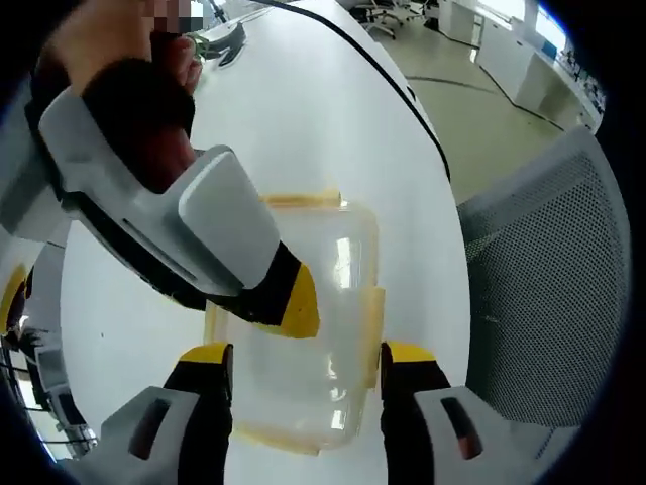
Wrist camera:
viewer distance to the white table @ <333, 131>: 25.2 cm
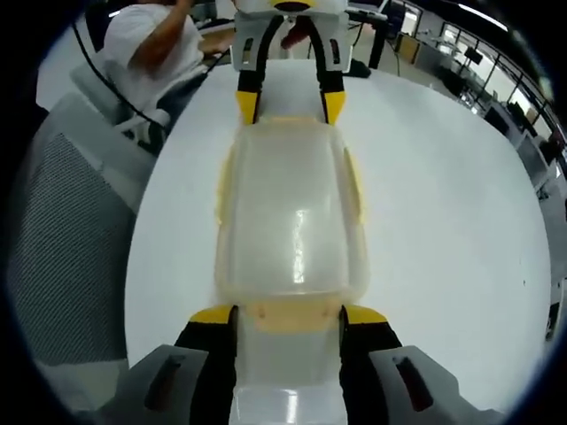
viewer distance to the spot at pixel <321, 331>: 11.4 cm
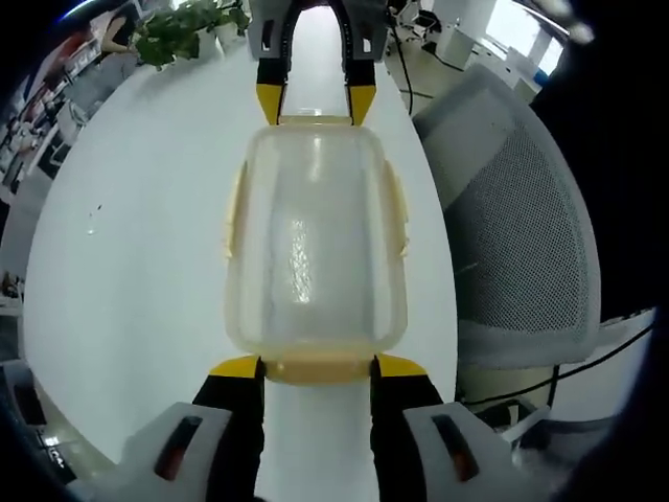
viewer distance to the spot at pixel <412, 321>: 21.9 cm
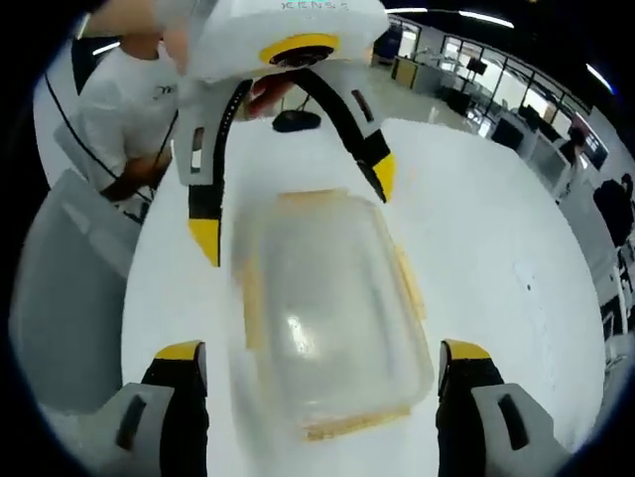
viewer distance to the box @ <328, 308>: 19.6 cm
